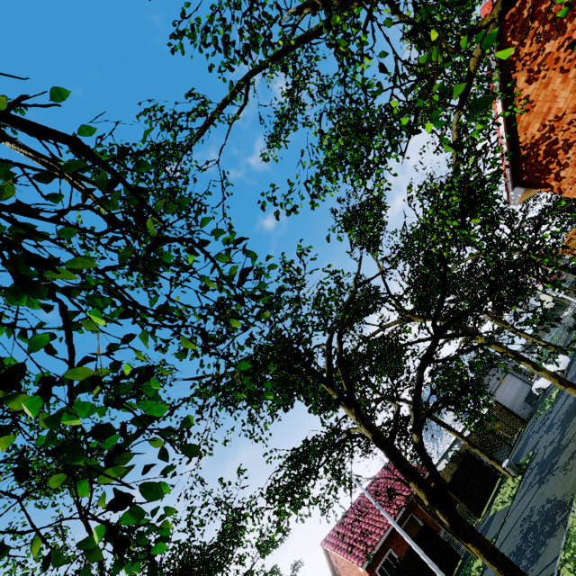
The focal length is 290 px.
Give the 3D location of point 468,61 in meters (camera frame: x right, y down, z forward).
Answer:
(4.49, -5.63, 7.17)

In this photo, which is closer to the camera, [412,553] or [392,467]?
[412,553]

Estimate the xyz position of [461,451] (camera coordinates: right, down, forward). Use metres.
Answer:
(19.33, 18.22, 32.12)

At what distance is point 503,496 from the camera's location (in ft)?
60.4

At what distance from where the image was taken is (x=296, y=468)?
10.4 m

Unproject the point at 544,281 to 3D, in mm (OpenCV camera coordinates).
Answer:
(34646, -913, 38969)

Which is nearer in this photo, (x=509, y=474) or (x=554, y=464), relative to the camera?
(x=554, y=464)

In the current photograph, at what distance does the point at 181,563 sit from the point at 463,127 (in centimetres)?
1821

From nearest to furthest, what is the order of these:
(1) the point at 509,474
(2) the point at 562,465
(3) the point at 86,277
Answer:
(3) the point at 86,277, (2) the point at 562,465, (1) the point at 509,474

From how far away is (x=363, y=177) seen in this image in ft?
18.7

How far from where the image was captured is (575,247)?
13.3 meters

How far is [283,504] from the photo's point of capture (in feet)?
28.7

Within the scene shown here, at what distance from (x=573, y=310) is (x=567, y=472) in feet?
120

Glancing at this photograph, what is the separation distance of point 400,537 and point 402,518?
1.34 m

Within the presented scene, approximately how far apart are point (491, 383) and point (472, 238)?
31930mm

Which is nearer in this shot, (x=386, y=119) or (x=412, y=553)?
(x=386, y=119)

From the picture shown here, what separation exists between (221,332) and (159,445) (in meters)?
4.41

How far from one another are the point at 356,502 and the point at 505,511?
15467mm

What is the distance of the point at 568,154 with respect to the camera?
31.3 feet

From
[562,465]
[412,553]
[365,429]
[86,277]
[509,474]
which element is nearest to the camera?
[86,277]

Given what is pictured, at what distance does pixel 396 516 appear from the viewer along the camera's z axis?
77.6 feet

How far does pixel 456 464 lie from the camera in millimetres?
33344

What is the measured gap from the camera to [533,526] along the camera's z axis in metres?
12.7
